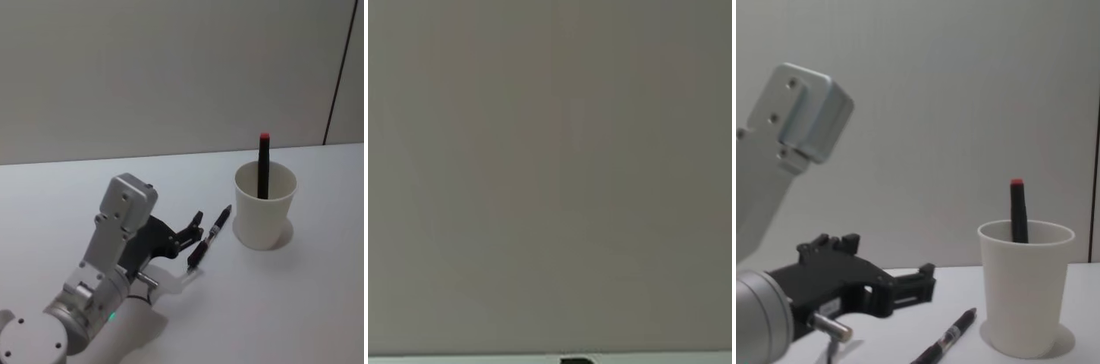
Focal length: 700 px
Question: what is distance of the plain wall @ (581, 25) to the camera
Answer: 31.1 cm.

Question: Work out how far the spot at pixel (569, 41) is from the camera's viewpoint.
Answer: The depth is 31.5 cm.

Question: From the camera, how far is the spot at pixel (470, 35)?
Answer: It's 30.6 cm away.

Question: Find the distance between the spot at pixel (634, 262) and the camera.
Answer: About 40.4 cm from the camera.

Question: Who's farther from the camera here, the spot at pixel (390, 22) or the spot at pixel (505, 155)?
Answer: The more distant is the spot at pixel (505, 155).

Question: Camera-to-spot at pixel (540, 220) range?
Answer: It's roughly 37.7 cm from the lens.

